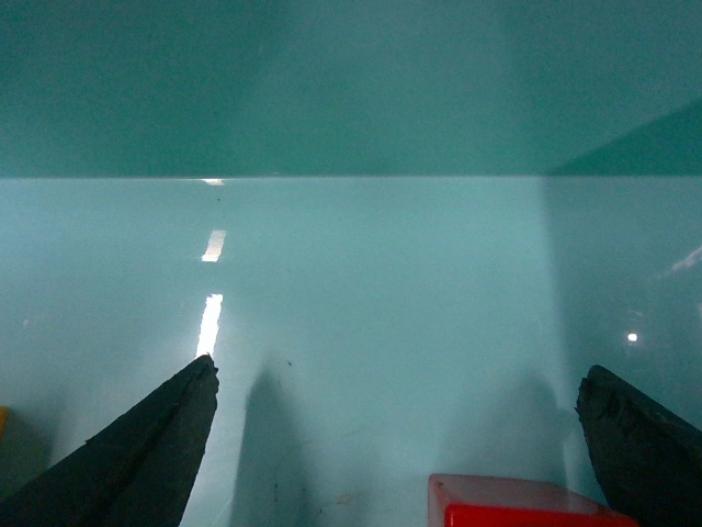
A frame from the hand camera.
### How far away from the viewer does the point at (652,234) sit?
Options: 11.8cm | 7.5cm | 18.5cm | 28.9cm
11.8cm

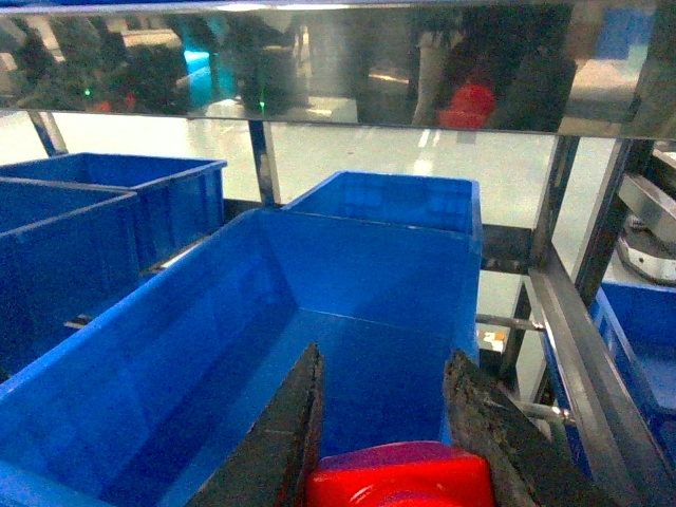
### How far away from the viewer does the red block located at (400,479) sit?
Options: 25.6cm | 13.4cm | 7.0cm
7.0cm

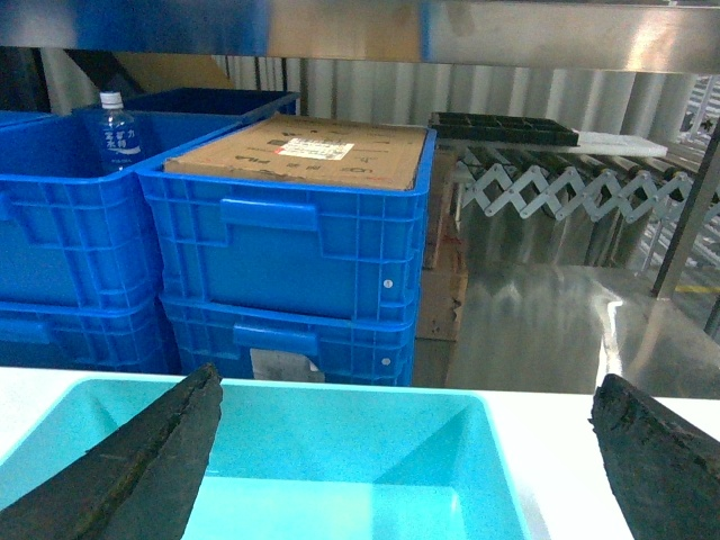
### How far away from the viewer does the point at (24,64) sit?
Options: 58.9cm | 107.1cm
107.1cm

